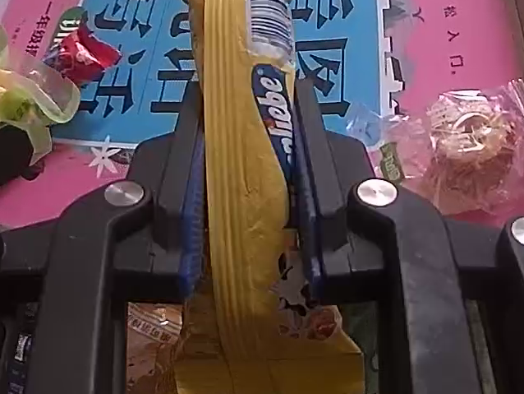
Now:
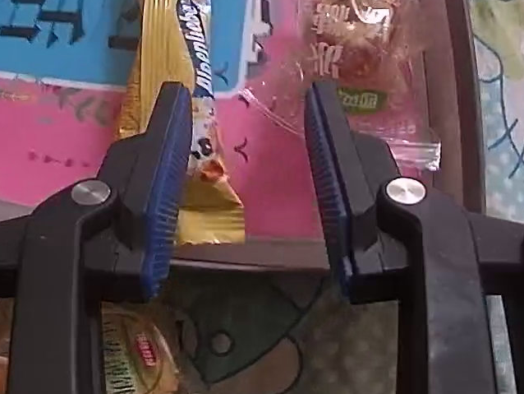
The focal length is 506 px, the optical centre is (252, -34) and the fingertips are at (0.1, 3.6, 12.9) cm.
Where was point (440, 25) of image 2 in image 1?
out of view
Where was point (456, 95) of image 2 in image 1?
out of view
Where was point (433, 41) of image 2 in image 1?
out of view
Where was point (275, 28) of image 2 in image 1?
[407, 84]
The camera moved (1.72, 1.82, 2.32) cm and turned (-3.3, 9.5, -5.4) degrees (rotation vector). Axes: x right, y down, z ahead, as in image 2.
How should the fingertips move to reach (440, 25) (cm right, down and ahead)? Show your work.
Match in image 1: out of view, so can't triangulate
Depth by eye ~ 15.8 cm
Right of the camera ~ 6.2 cm
Down from the camera ~ 1.9 cm
Offset = (right, down, depth) - fingertips = (6.2, 1.9, 15.8) - (0.1, 3.6, 12.9) = (6.1, -1.7, 2.9) cm
Would the fingertips close on that exact spot? no
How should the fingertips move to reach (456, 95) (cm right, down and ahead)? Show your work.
Match in image 1: out of view, so can't triangulate
Depth by eye ~ 13.8 cm
Right of the camera ~ 6.1 cm
Down from the camera ~ 3.8 cm
Offset = (right, down, depth) - fingertips = (6.1, 3.8, 13.8) - (0.1, 3.6, 12.9) = (6.0, 0.2, 0.9) cm
Would the fingertips close on that exact spot? no
